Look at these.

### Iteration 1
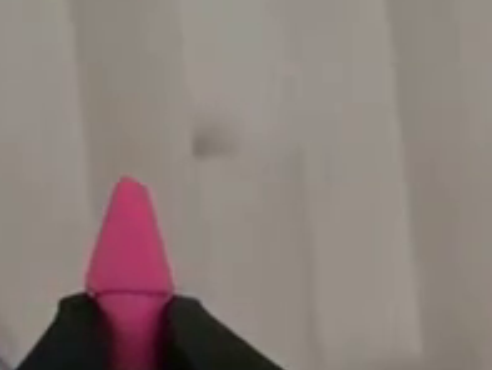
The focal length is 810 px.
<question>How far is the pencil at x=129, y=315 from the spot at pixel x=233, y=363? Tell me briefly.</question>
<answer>Just about 2 cm.</answer>
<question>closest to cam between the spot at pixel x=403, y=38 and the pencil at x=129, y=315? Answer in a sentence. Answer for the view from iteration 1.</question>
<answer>The pencil at x=129, y=315 is closer.</answer>

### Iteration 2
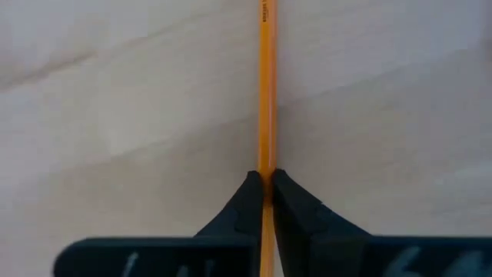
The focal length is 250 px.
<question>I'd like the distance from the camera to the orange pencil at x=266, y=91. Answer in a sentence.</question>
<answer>The camera is 11 cm from the orange pencil at x=266, y=91.</answer>
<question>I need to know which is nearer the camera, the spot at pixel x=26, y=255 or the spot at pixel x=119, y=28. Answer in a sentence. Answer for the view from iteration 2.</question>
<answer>That's the spot at pixel x=119, y=28.</answer>
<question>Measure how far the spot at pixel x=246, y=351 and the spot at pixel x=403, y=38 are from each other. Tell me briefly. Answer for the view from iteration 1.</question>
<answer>Approximately 31 cm.</answer>

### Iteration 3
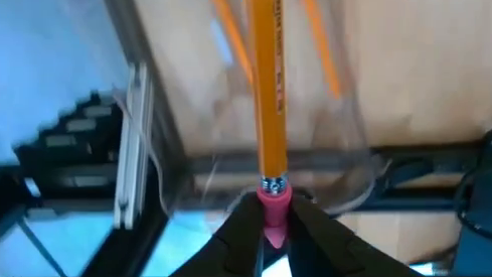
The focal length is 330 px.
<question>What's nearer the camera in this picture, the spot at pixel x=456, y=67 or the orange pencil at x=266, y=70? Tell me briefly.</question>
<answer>The orange pencil at x=266, y=70, it seems.</answer>

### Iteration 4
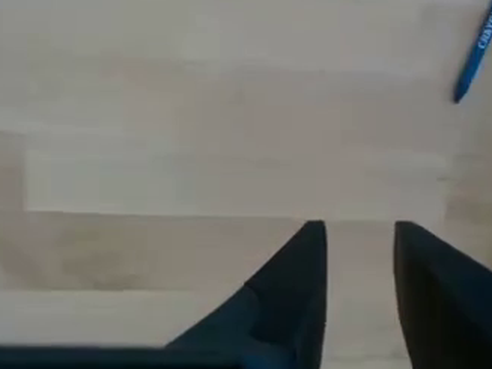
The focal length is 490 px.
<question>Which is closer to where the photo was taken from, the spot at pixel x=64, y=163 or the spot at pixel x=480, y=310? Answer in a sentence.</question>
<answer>The spot at pixel x=480, y=310 is closer.</answer>
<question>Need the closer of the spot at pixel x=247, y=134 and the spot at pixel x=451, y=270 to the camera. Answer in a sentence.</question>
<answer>It looks like the spot at pixel x=451, y=270 is nearer.</answer>
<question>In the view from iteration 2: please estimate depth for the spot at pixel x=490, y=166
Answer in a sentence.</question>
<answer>It's about 10 cm away.</answer>
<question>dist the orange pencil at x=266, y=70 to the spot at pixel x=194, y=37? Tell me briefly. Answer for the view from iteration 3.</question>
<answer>Best guess: 24 cm.</answer>
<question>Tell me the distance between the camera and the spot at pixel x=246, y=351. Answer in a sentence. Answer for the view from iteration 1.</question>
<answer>It's roughly 9 cm from the lens.</answer>
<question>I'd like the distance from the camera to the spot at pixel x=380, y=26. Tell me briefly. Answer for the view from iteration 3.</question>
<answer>About 26 cm from the camera.</answer>
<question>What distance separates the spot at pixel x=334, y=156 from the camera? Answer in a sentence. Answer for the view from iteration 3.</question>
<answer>It's roughly 33 cm from the lens.</answer>
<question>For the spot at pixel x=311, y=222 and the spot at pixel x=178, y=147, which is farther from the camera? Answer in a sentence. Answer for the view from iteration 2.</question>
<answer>The spot at pixel x=178, y=147 is deeper.</answer>
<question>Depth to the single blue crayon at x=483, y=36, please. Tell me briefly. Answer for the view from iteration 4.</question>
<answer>Approximately 30 cm.</answer>
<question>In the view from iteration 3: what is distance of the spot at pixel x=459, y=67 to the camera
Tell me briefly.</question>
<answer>Roughly 27 cm from the viewpoint.</answer>
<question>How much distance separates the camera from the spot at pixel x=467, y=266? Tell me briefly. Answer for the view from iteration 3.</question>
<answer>Maybe 34 cm.</answer>
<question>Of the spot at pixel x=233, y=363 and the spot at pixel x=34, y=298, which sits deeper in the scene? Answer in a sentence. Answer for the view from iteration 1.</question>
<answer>The spot at pixel x=34, y=298 sits farther back.</answer>
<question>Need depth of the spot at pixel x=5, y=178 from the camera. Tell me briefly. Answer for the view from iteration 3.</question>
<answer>Roughly 41 cm from the viewpoint.</answer>
